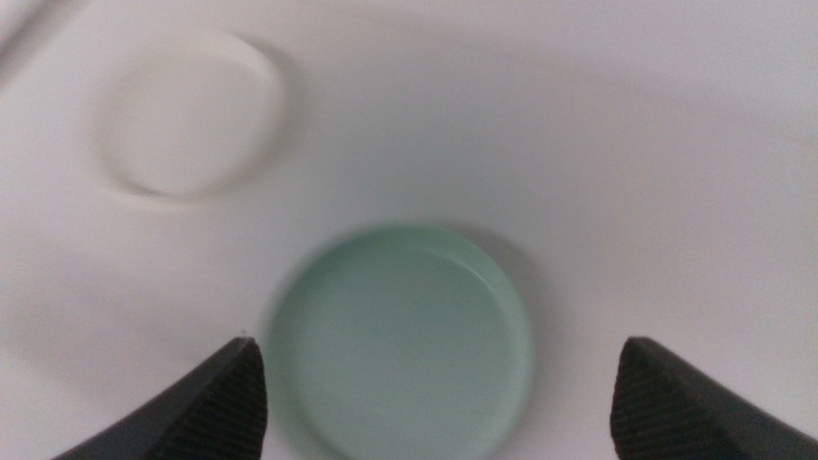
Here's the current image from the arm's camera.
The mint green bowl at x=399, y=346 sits 275 millimeters from the gripper's fingertips.
